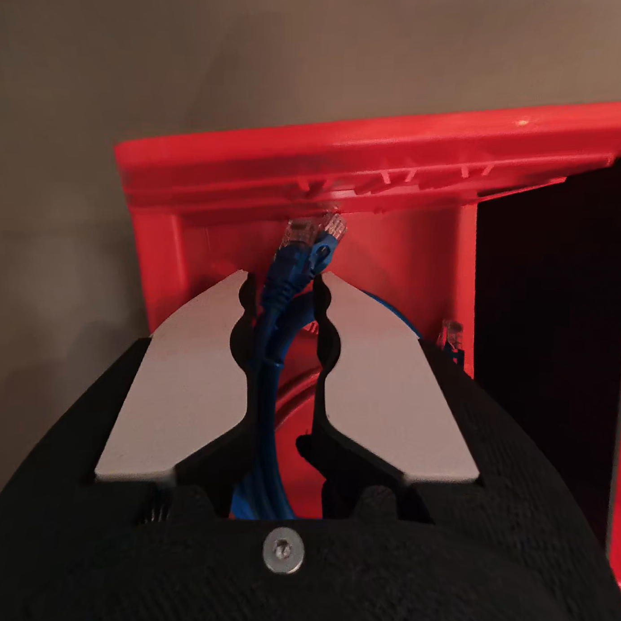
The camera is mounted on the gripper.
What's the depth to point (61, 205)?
~0.152 m.

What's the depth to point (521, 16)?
~0.173 m.

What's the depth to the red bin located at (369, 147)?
~0.075 m.

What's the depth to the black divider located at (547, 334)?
~0.147 m.

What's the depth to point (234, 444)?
~0.070 m.

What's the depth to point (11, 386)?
~0.165 m.

